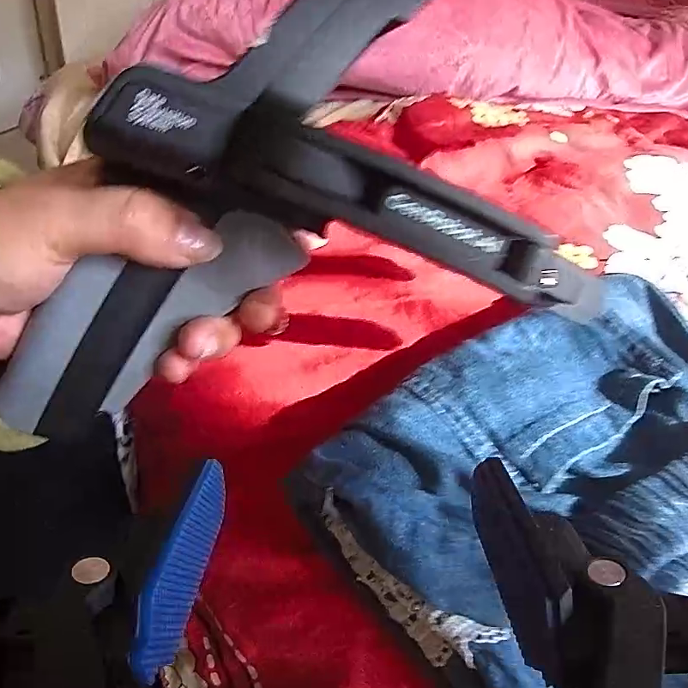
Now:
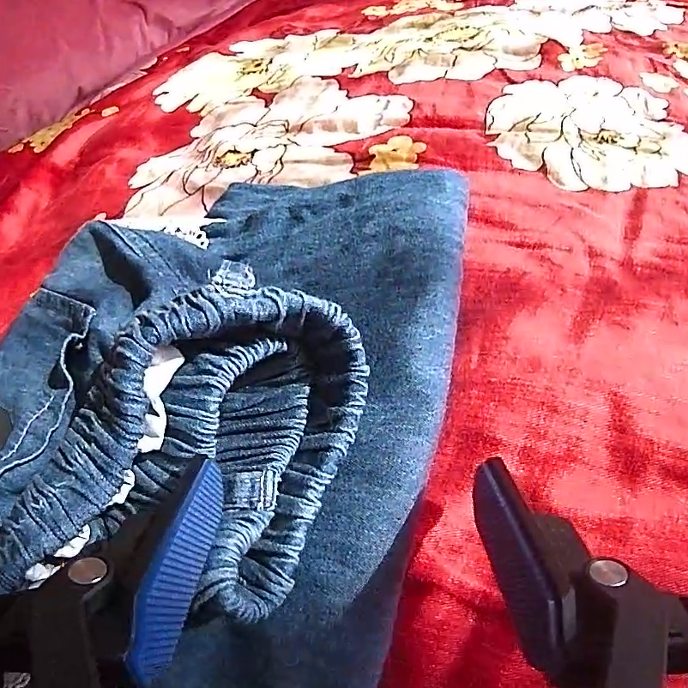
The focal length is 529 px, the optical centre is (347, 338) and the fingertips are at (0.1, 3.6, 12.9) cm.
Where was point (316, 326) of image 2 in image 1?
out of view
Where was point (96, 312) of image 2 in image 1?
[681, 375]
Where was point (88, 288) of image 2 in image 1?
[653, 342]
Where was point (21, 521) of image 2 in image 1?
[660, 518]
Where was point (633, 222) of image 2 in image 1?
out of view
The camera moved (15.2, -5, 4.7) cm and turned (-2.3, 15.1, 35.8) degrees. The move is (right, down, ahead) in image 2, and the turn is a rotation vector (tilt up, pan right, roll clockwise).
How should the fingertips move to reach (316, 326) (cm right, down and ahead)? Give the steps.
Same point in image 1: out of view, so can't triangulate
Depth by eye ≈ 13.4 cm
Right of the camera = (x - centre x) × depth / focal length = (316 - 347) × 13.4 / 529 = -0.8 cm
Down from the camera = (y - centre y) × depth / focal length = (326 - 338) × 13.4 / 529 = -0.3 cm
Offset = (right, down, depth) - fingertips = (-0.8, -0.3, 13.4) - (0.1, 3.6, 12.9) = (-0.9, -3.9, 0.5) cm
Is that point where the fingertips would close? no
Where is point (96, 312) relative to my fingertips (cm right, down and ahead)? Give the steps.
Same point in image 1: (681, 375)
Lens distortion: too large to triangulate
Depth by eye ≈ 16.7 cm
Right of the camera ≈ -8.6 cm
Down from the camera ≈ -0.9 cm
Offset = (right, down, depth) - fingertips = (-8.6, -0.9, 16.7) - (0.1, 3.6, 12.9) = (-8.7, -4.5, 3.8) cm
Is that point where the fingertips would close? no
